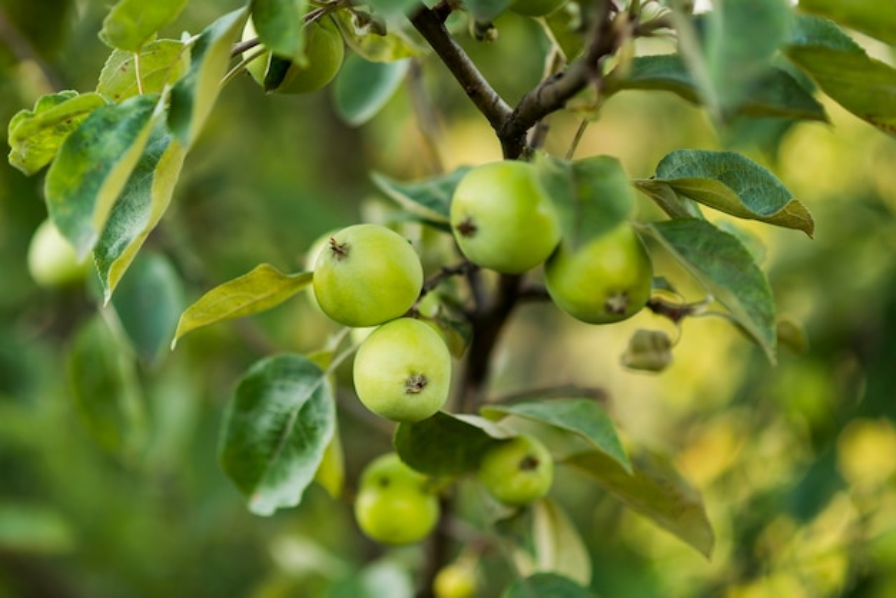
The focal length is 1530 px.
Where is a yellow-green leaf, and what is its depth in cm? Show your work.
Pixel: (96, 168)
Edges: (62, 233), (136, 96)
Size in the image = sqrt((136 - 62)**2 + (233 - 96)**2) = 156 px
Actual size ~ 5.8 cm
Distance = focal length * actual size / size in the image = 1530 * 5.8 / 156 = 56.9 cm
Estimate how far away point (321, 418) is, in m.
0.707
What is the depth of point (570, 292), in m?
0.610
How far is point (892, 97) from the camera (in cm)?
60.4
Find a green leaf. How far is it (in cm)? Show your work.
Pixel: (755, 103)
Edges: (611, 75), (823, 106)
Size in the image = sqrt((823 - 611)**2 + (106 - 75)**2) = 214 px
Actual size ~ 8.6 cm
Distance = focal length * actual size / size in the image = 1530 * 8.6 / 214 = 61.5 cm
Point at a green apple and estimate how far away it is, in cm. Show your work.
Pixel: (504, 218)
Edges: (475, 168), (533, 266)
Size in the image = sqrt((533 - 475)**2 + (266 - 168)**2) = 114 px
Actual size ~ 4.5 cm
Distance = focal length * actual size / size in the image = 1530 * 4.5 / 114 = 60.4 cm
